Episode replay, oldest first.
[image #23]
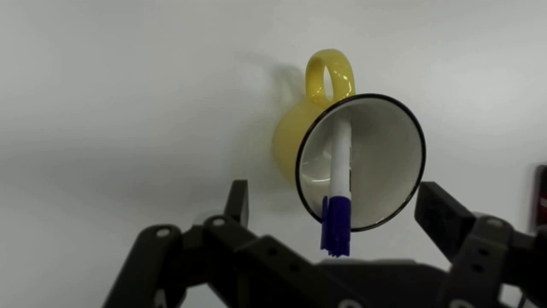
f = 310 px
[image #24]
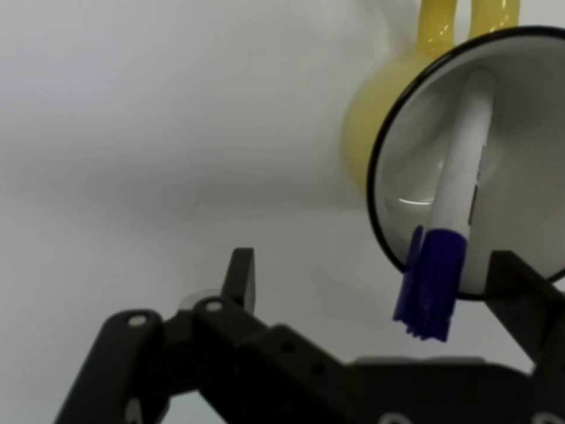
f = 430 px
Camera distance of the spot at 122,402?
3.3 inches
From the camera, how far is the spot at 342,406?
2.9 inches
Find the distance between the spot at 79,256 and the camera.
9.8 inches
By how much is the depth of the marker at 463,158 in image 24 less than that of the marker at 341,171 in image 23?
2.2 inches
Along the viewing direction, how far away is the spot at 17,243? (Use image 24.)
9.7 inches
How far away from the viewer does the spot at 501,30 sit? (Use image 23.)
12.2 inches
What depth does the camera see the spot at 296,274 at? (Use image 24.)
10.1 inches
